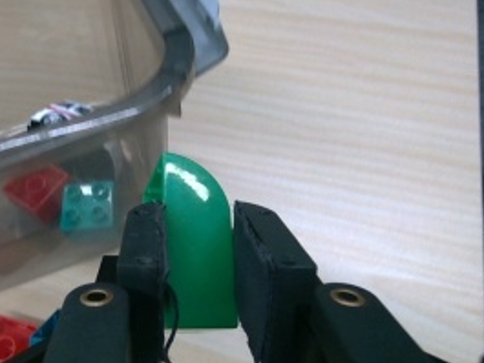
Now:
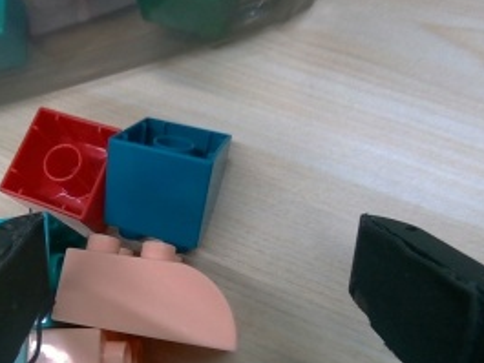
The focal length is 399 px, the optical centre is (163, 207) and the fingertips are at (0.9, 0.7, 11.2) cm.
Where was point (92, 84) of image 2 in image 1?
[26, 283]
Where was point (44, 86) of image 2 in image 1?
out of view
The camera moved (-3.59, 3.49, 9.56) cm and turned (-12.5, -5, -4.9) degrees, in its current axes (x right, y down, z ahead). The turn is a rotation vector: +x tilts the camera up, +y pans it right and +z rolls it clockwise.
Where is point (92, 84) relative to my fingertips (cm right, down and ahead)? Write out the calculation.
Match in image 1: (26, 283)
Lens distortion: small
With the camera's turn undone = (26, 283) rotated by (12.5, 5, 4.9) degrees = (64, 184)
Shift in y = 184 - 84 = 100 px
Pixels from centre = 184 - 207 = -23 px
Depth = (focal length × move down - pixels from centre × move ahead) / shift = (399 × 3.49 - (-23) × 9.56) / 100 = (1392.51 - (-219.88)) / 100 = 1612.39 / 100 = 16.1 cm
Right of the camera = (x - centre x) × depth / focal length = (92 - 163) × 16.1 / 399 = -2.9 cm
Down from the camera = (y - centre y) × depth / focal length = (84 - 207) × 16.1 / 399 = -5.0 cm
Offset = (right, down, depth) - fingertips = (-2.9, -5.0, 16.1) - (0.9, 0.7, 11.2) = (-3.8, -5.7, 4.9) cm
If I closed now, would that point be between the fingertips? no
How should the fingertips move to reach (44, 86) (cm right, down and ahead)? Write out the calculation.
Match in image 1: out of view, so can't triangulate
Depth ≈ 15.2 cm
Right of the camera = (x - centre x) × depth / focal length = (44 - 163) × 15.2 / 399 = -4.5 cm
Down from the camera = (y - centre y) × depth / focal length = (86 - 207) × 15.2 / 399 = -4.6 cm
Offset = (right, down, depth) - fingertips = (-4.5, -4.6, 15.2) - (0.9, 0.7, 11.2) = (-5.4, -5.3, 4.0) cm
If I closed now, would that point be between the fingertips? no
